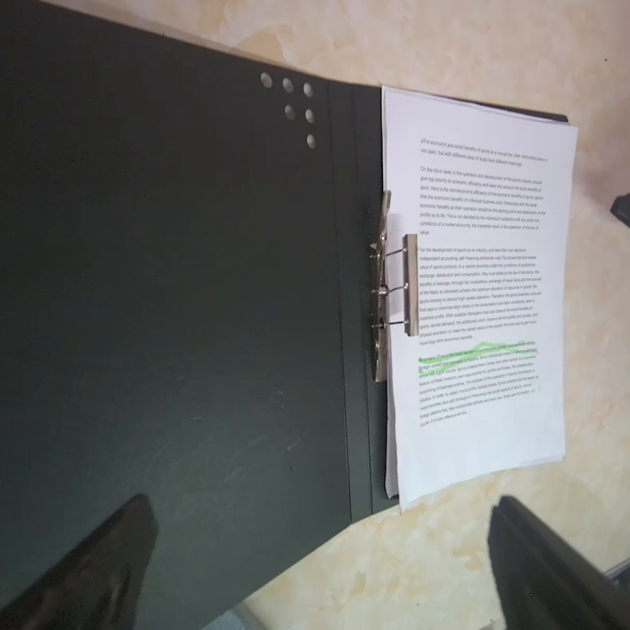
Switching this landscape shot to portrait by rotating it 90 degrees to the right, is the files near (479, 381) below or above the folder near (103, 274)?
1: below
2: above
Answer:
1: below
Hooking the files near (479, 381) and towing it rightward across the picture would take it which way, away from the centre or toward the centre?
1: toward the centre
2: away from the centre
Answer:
2: away from the centre
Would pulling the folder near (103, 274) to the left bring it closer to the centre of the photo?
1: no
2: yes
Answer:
1: no
